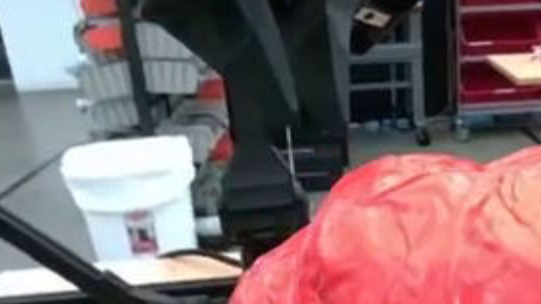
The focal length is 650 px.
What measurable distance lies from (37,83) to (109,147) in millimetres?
3775

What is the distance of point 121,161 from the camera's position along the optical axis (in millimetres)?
2426

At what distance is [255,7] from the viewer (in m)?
0.26

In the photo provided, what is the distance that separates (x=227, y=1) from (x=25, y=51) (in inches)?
238.76

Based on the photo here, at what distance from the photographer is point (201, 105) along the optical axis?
303.2cm

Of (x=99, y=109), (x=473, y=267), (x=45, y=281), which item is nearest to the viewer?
(x=473, y=267)

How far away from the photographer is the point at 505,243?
71mm

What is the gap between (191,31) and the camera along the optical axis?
28.6 cm

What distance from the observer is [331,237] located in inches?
3.11

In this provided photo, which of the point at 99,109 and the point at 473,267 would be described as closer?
the point at 473,267

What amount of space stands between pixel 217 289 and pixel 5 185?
379.1cm

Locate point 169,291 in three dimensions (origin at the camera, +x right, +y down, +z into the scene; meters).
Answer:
(-0.108, 0.154, 0.730)

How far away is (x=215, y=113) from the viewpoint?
3.04m

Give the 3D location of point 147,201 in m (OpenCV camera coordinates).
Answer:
(-0.416, 0.180, 2.386)

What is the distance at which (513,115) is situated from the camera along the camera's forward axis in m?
4.42

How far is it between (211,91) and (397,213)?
299.2 centimetres

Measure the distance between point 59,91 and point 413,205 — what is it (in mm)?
6518

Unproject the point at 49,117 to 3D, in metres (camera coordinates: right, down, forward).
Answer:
(-1.741, -0.253, 5.749)

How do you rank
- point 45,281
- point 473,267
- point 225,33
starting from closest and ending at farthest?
point 473,267 < point 225,33 < point 45,281

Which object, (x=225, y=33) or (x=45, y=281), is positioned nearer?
(x=225, y=33)

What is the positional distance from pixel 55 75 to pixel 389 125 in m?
2.99

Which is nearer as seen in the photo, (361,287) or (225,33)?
(361,287)

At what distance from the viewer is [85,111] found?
2792 millimetres
